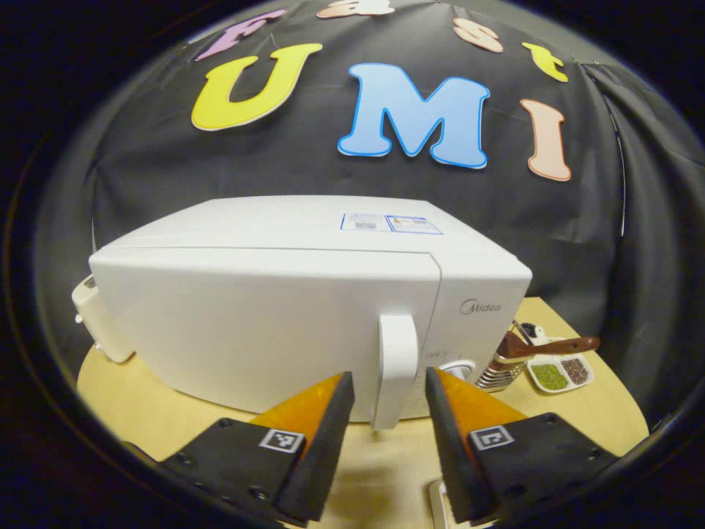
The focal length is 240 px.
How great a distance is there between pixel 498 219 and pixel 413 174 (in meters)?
0.25

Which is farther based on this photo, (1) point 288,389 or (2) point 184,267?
(1) point 288,389

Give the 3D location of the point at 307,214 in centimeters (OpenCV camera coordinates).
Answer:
(-4.8, -5.8, 23.6)

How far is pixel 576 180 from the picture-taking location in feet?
1.33

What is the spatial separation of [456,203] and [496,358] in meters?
0.40

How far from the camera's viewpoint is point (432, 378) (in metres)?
0.12

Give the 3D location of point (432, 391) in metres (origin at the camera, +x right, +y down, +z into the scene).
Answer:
(0.042, 0.082, 0.109)

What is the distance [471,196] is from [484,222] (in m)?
0.08

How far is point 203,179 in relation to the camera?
447 mm

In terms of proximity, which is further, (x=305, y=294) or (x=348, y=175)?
(x=348, y=175)

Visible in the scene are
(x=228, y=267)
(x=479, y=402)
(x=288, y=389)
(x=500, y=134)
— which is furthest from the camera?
(x=500, y=134)

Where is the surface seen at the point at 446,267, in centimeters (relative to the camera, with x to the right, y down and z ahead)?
(5.5, 0.2, 13.1)

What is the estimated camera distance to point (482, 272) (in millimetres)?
127

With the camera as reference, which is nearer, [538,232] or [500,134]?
[500,134]

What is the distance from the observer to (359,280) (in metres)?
0.13

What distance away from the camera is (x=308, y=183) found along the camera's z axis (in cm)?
50.1

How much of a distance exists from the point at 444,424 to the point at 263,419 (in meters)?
0.08

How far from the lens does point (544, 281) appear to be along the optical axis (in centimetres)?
52.0

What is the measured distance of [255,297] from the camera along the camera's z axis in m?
0.14

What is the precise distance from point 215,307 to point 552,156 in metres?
0.78

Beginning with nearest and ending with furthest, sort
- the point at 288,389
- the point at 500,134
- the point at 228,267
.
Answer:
the point at 228,267
the point at 288,389
the point at 500,134

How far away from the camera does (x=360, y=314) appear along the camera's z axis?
0.472 ft

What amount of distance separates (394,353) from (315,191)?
1.545ft
